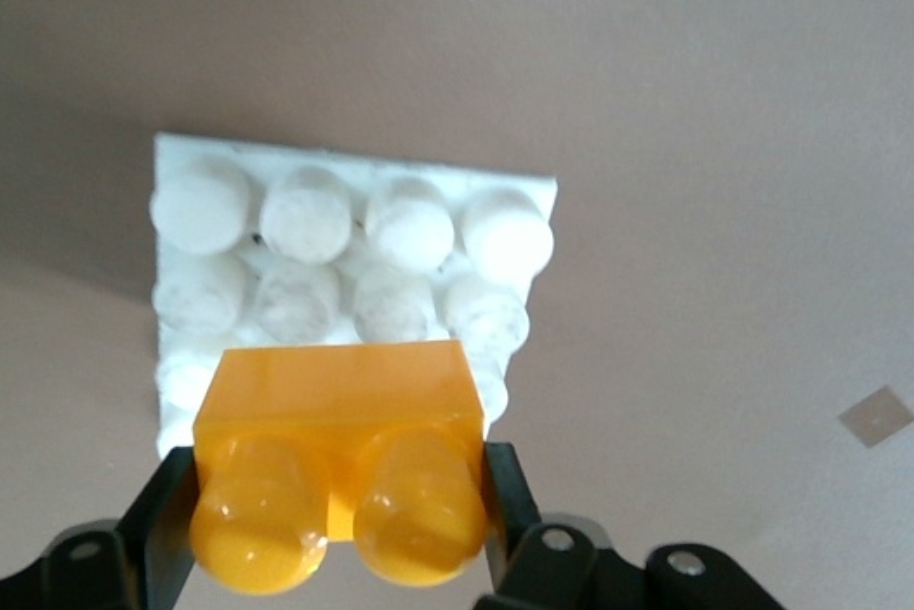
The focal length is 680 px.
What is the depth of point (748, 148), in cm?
22.9
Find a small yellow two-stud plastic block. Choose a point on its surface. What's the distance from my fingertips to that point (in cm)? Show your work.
Where the fingertips would meet: at (343, 472), depth ≈ 16.4 cm
Small yellow two-stud plastic block: at (324, 444), depth ≈ 14.8 cm
Forward = object depth − fingertip depth = 14.8 − 16.4 = -1.6 cm
Right of the fingertips ≈ -0.3 cm
Down from the fingertips ≈ -1.3 cm
Total distance = √(forward² + right² + down²) = √((-1.6)² + (-0.3)² + (-1.3)²) = 2.1 cm
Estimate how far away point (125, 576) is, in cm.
10.7
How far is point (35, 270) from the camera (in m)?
0.233
